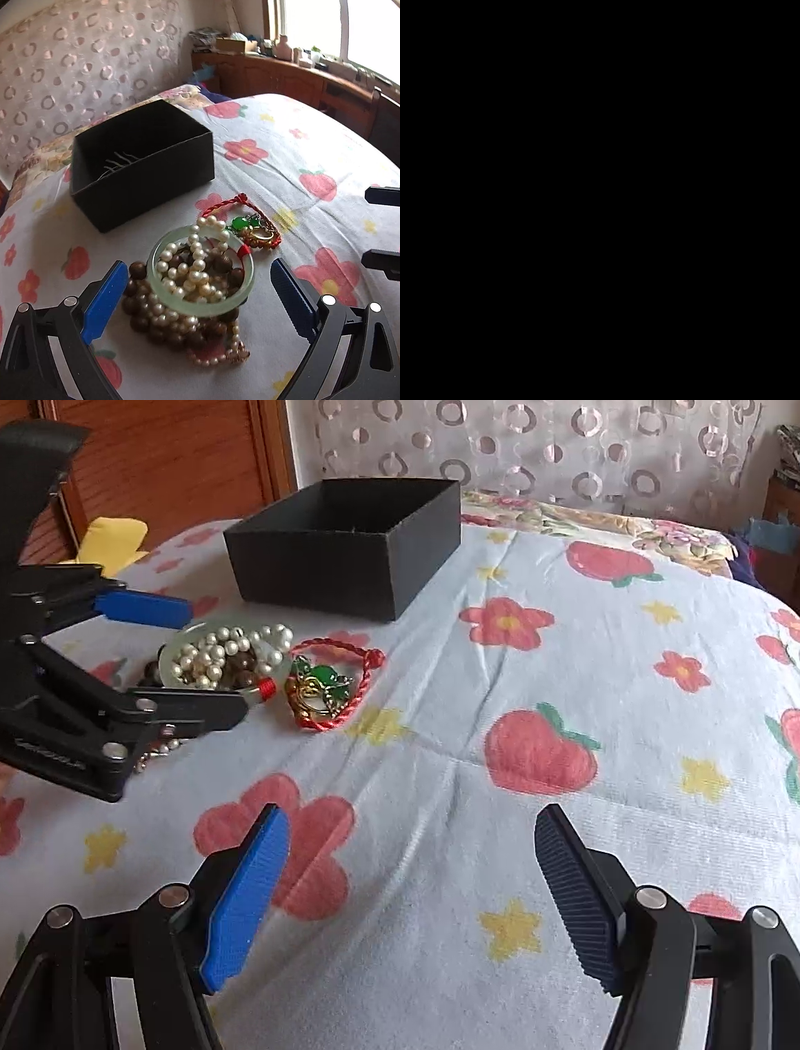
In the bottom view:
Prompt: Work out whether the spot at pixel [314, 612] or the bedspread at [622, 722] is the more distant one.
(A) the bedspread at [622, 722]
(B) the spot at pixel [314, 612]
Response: B

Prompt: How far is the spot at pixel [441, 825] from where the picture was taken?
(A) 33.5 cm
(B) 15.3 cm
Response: B

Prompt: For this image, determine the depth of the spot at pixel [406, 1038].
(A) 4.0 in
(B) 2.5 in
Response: A

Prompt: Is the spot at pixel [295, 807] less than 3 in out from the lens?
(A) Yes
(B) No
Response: B

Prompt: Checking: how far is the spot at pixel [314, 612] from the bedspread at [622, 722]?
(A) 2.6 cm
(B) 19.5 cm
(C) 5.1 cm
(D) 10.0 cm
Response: B

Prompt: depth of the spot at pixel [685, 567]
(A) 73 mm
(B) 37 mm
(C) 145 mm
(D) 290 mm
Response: D

